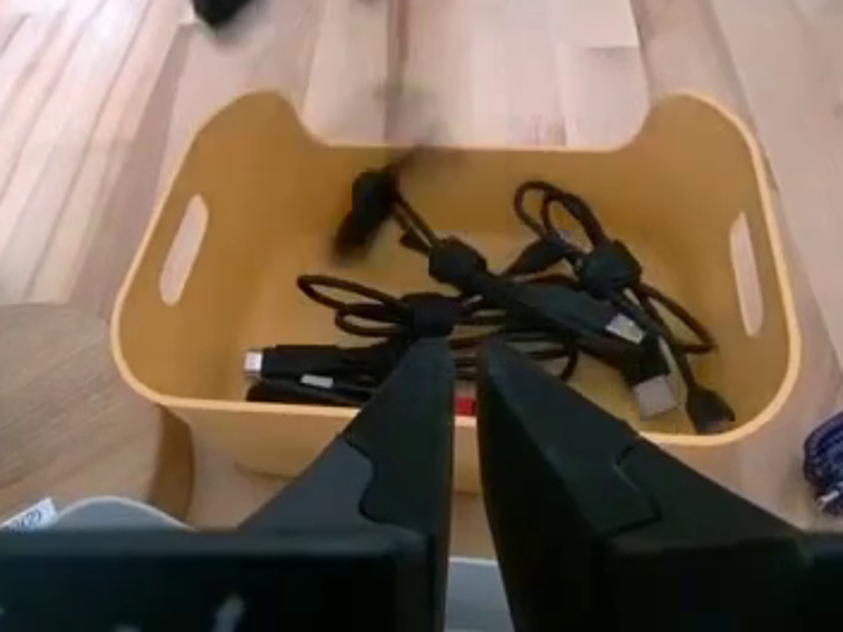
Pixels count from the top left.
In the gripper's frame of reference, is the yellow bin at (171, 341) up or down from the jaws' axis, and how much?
Down: 7.1 cm.

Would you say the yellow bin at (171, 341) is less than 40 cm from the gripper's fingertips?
Yes.

